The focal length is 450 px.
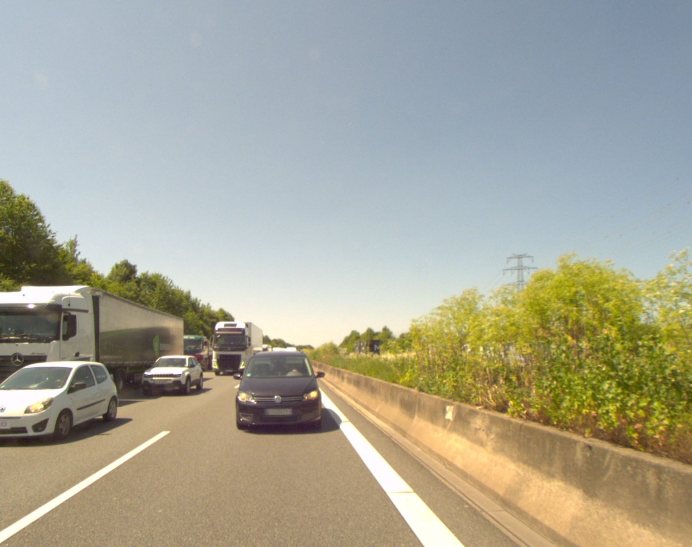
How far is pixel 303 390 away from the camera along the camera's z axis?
28.4ft

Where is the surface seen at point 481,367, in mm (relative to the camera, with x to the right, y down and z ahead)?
(1708, 1240, 6062)

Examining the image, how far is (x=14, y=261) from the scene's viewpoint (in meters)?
32.8

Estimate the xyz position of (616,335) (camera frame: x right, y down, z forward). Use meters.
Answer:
(2.61, 0.66, 4.91)

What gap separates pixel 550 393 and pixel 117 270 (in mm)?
67087

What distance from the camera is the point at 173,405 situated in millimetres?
13709

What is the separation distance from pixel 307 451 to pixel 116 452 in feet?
11.0

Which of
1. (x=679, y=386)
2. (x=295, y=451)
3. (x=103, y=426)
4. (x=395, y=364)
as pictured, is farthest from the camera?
(x=395, y=364)

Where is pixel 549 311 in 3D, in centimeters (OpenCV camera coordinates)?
(211, 45, 522)

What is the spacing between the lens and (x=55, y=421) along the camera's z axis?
23.6 ft

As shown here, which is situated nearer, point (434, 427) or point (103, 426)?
point (434, 427)

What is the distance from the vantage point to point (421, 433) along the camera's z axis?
298 inches

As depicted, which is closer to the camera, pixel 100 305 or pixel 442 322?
pixel 442 322

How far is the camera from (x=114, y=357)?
16.1m

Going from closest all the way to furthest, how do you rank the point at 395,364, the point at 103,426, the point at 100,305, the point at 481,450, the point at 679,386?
the point at 679,386
the point at 481,450
the point at 103,426
the point at 395,364
the point at 100,305

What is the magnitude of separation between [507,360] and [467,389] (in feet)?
2.22

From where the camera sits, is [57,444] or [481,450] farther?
[57,444]

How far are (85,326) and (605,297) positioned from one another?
47.4 ft

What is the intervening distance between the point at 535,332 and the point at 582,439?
68.4 inches

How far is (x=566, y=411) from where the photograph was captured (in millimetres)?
3863

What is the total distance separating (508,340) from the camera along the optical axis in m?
5.89

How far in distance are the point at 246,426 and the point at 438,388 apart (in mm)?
3579

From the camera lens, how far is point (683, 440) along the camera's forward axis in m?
3.37
